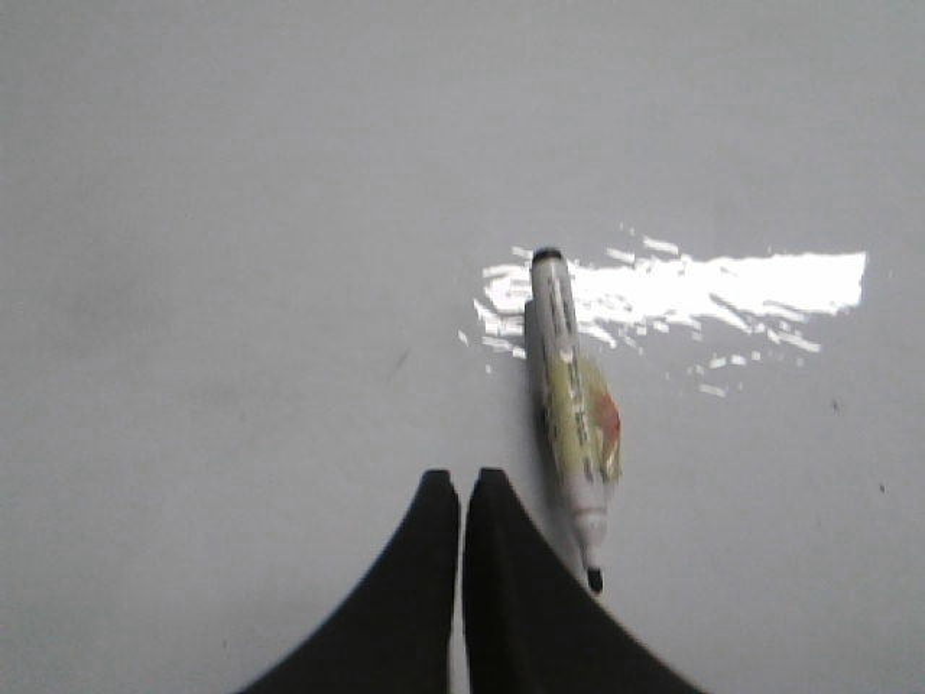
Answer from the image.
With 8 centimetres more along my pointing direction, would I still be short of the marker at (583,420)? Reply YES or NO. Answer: YES
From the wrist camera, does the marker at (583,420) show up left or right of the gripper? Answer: right
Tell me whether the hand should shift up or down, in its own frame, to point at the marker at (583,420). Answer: down
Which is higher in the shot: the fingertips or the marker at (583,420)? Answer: the marker at (583,420)
